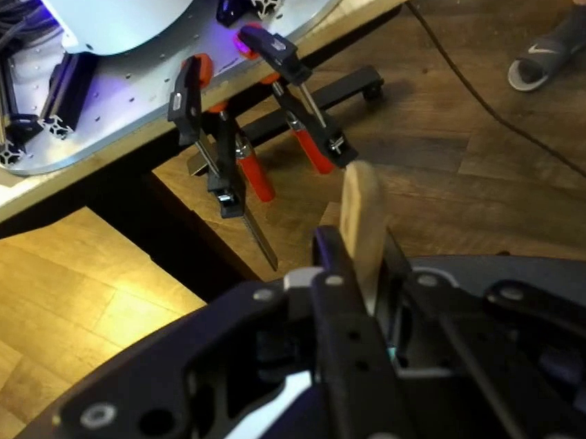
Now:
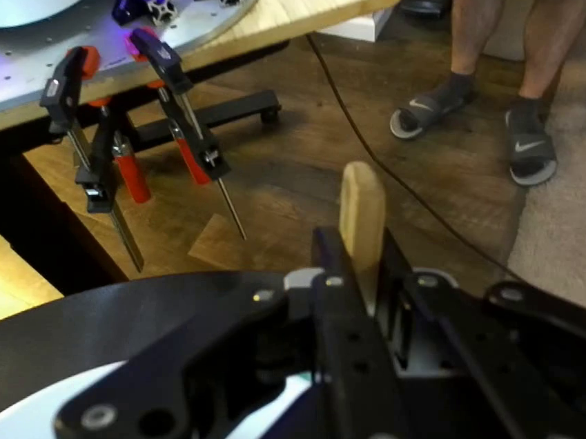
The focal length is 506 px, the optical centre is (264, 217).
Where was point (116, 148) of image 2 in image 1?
[238, 150]
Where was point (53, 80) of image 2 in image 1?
[176, 93]
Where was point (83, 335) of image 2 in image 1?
hidden
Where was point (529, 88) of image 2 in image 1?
out of view
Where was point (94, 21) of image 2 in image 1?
[201, 29]
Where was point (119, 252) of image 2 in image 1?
[244, 252]
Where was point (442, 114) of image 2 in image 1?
[570, 54]
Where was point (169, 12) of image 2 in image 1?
[273, 3]
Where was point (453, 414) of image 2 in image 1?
on the gripper
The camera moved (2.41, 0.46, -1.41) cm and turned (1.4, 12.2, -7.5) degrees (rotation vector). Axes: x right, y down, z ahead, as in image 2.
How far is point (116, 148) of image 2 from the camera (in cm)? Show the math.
Match in image 1: (238, 150)
Lens distortion: small
Without the rotation = (238, 150) rotated by (-1.4, -12.2, 7.5) degrees = (136, 150)
Disparity in x = 136 - 116 = 20 px
Pixels from centre = 136 - 264 = -128 px
Depth = (focal length * move right - pixels from centre * move ahead) / disparity = (506 * 2.41 - (-128) * (-1.41)) / 20 = (1219.46 - 180.48) / 20 = 1038.98 / 20 = 51.9 cm
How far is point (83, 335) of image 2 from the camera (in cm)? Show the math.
Match in image 1: hidden, so can't triangulate
Depth by eye ≈ 45.0 cm
